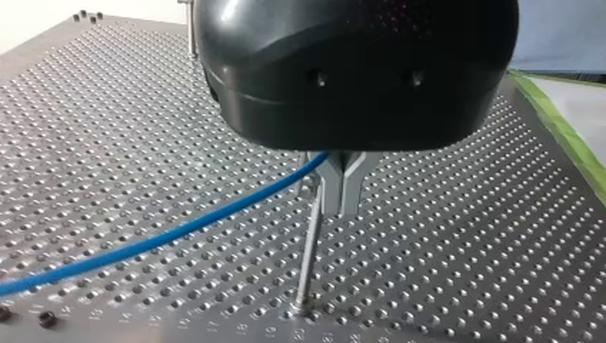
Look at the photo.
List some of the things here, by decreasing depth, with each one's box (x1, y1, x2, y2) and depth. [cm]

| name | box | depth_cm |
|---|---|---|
| metal rod | [292, 186, 323, 316] | 31.7 |
| black screw | [0, 306, 11, 322] | 28.5 |
| black screw | [39, 312, 57, 329] | 28.4 |

